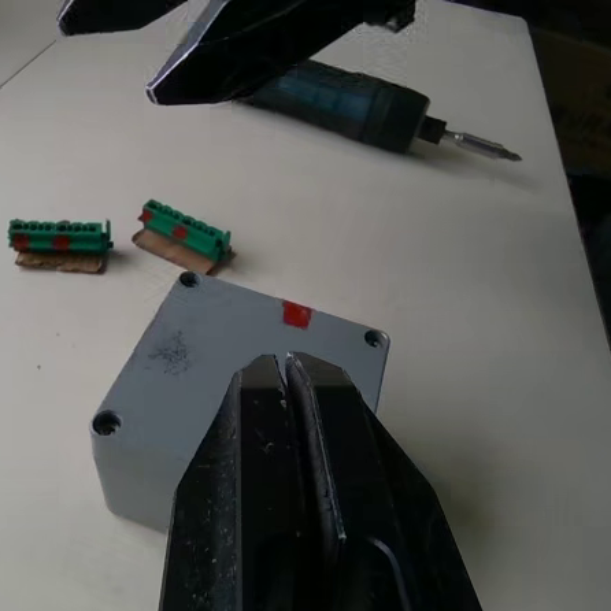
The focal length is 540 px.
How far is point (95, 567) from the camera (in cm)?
17.9
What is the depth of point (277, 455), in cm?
6.5
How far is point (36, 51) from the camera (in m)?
0.40
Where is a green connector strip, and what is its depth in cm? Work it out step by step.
Position in the image: (169, 222)
Opposite edges: (143, 213), (229, 250)
Span in pixels = √((229 − 143)² + (250 − 213)²) = 94 px
Physical span ≈ 4.7 cm
Depth = focal length × physical span / span in pixels = 540 × 4.7 / 94 = 27.0 cm
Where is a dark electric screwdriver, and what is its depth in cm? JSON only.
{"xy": [378, 113], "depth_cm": 33.7}
